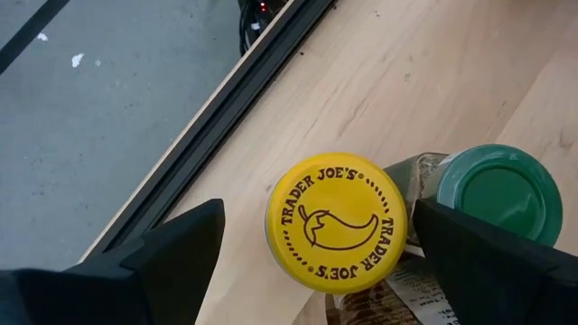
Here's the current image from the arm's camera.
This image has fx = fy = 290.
<question>Camera view: the green-lidded jar located at (498, 189) left or right of the gripper?</question>
<answer>Right</answer>
<question>teleop check: sideways distance from claw to the yellow-lidded spice jar located at (336, 222)?</question>
<answer>Right: 0.004 meters</answer>
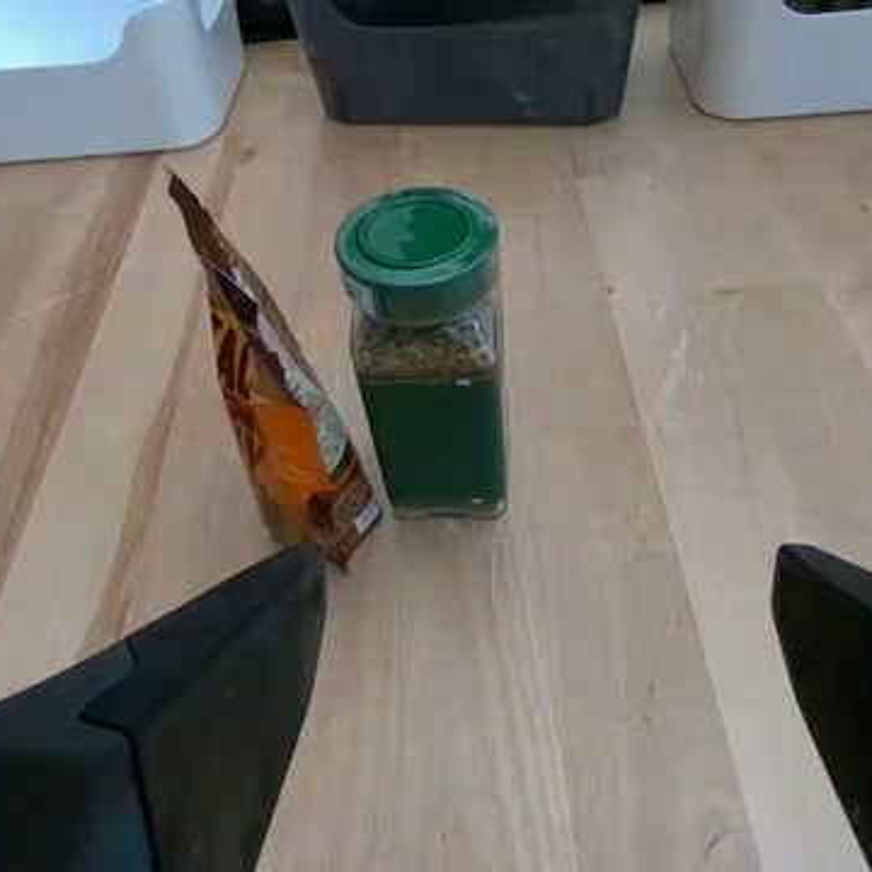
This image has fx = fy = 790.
<question>Camera view: the orange-brown packet left or right of the gripper?</question>
<answer>Left</answer>
<question>teleop check: sideways distance from claw to the green-lidded jar?</question>
<answer>Left: 0.027 meters</answer>
